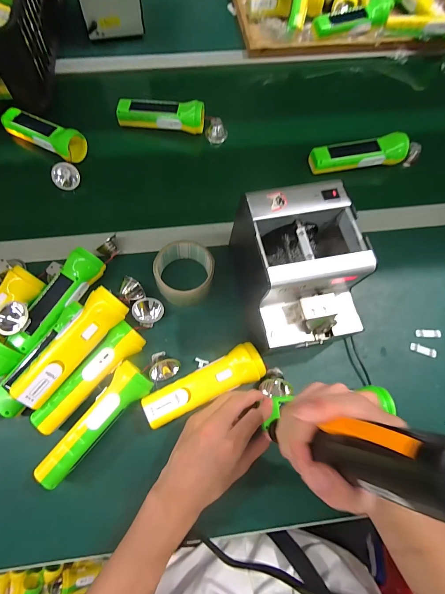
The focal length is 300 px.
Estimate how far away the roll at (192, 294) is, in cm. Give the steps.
Edge pixels: (183, 241), (183, 306)
Real span: about 9.7 cm
Apparent span = 306 - 241 = 65 px
Depth = focal length * real span / apparent span = 300 * 9.7 / 65 = 44.8 cm
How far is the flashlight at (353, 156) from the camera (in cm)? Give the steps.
Edge pixels: (308, 165), (412, 145)
Real span: about 19.0 cm
Apparent span = sqrt((412 - 308)^2 + (165 - 145)^2) = 106 px
Depth = focal length * real span / apparent span = 300 * 19.0 / 106 = 53.8 cm
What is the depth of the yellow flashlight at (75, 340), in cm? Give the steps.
Edge pixels: (115, 296), (20, 403)
Real span: about 17.8 cm
Apparent span = sqrt((115 - 20)^2 + (403 - 296)^2) = 143 px
Depth = focal length * real span / apparent span = 300 * 17.8 / 143 = 37.3 cm
